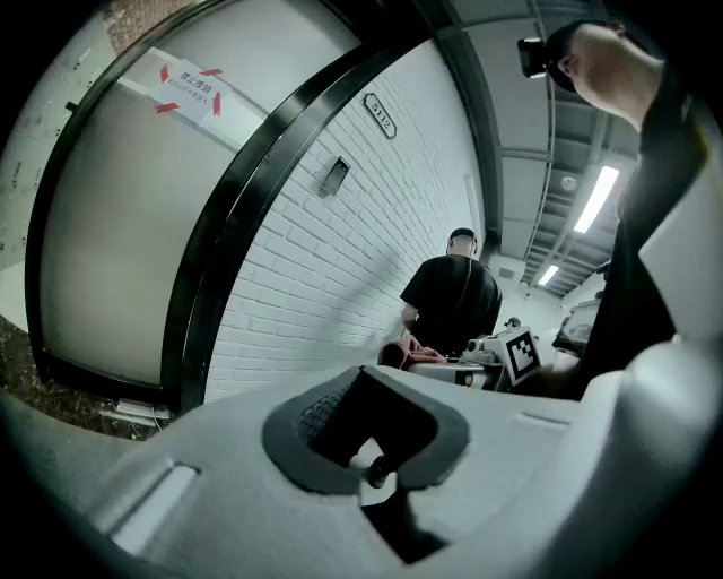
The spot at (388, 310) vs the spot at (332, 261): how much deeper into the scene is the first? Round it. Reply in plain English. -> 46 centimeters, approximately.
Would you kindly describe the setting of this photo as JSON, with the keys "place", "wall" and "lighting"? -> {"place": "indoor corridor or workspace", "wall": "white painted brick", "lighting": "bright ceiling strip lights"}
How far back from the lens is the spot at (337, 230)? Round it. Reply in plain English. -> Maybe 72 centimeters.
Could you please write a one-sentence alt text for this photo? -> A fisheye view from a gripper shows people in dark clothing beside a white brick wall and a frosted door with a taped-up paper notice.
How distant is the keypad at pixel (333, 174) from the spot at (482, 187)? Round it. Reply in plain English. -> ~309 centimeters
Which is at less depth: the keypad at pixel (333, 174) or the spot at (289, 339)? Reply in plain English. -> It looks like the keypad at pixel (333, 174) is nearer.
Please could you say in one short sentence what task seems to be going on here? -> The exact task isn't clear, but people wearing head-mounted gear seem to be working with hand-held gripper devices, perhaps to record demonstrations.
